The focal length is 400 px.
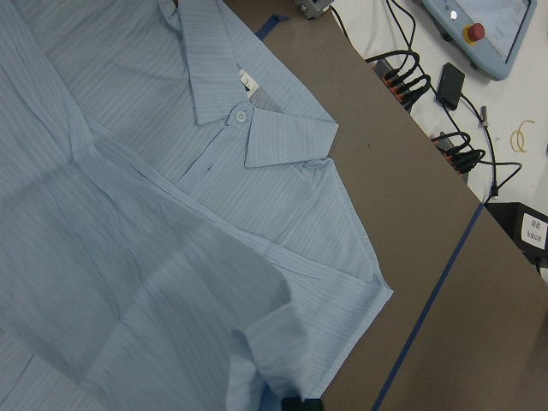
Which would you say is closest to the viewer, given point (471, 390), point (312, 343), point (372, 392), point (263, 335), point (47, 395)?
point (263, 335)

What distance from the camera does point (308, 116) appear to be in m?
0.453

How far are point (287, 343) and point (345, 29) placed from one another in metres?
0.543

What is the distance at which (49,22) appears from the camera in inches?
13.16

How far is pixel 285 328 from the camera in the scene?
0.709 ft

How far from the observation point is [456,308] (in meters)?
0.576

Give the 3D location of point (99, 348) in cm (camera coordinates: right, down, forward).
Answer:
(-14.5, 11.6, 33.0)

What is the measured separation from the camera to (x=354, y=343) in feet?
1.533

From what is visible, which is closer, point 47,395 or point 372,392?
point 47,395

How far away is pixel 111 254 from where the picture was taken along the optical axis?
0.344 m

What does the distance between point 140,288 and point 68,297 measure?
0.058 metres

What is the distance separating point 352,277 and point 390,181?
0.446 ft

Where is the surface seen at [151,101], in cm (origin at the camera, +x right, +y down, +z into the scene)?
(-11.5, -10.0, 37.4)

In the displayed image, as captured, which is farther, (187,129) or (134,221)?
(187,129)

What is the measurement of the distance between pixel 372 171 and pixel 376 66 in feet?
0.674

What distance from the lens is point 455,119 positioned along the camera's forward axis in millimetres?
725

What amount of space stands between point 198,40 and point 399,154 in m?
0.290

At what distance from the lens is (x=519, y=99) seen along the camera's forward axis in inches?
32.24

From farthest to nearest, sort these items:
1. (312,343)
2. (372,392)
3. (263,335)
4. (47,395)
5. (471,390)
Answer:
(471,390) > (372,392) > (312,343) > (47,395) > (263,335)

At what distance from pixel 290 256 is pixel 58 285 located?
227 millimetres

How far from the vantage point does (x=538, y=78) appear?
2.789ft

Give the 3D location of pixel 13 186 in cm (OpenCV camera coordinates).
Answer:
(-21.0, -1.7, 32.0)

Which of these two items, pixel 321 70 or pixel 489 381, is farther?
pixel 489 381
